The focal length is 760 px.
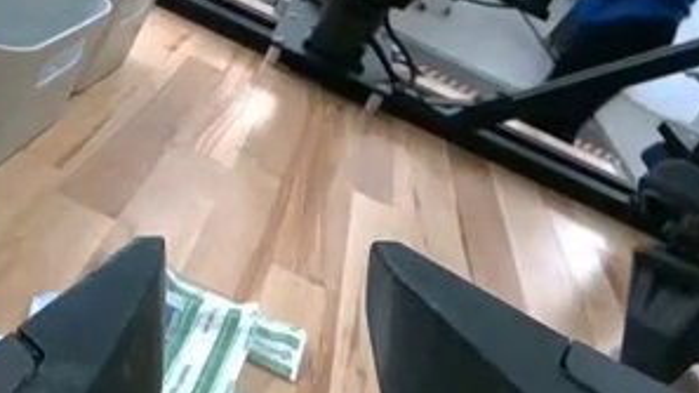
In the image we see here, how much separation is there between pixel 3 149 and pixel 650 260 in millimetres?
388

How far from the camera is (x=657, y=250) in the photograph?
1.657 ft

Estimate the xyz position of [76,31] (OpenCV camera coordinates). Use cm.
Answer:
(-14.8, -9.0, 39.3)

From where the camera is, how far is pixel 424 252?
55.7cm

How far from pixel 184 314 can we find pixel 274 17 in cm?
49.7

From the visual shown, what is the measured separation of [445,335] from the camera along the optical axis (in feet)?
0.274

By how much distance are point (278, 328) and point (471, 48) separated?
6.597 feet

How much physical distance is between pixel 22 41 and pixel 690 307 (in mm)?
437

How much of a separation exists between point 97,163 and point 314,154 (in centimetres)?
20.5

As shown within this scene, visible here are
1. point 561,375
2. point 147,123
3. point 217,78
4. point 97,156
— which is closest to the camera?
point 561,375

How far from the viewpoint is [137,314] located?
80 millimetres

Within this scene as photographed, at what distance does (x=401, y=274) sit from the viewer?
96 mm

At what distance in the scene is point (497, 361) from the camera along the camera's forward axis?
0.245 feet

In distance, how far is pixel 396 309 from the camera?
9.6 cm

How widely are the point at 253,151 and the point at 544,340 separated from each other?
49.2 centimetres

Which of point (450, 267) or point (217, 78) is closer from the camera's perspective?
point (450, 267)

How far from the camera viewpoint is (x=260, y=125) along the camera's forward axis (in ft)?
1.989

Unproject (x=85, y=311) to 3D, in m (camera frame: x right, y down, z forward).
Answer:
(-0.028, 0.012, 0.078)

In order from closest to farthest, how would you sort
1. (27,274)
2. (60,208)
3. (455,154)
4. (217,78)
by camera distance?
(27,274) < (60,208) < (217,78) < (455,154)

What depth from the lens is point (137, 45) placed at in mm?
626

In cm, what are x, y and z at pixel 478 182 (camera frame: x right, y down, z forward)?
(11.5, -1.4, 73.6)

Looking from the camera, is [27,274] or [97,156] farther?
[97,156]

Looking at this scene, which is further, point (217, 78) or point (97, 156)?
point (217, 78)
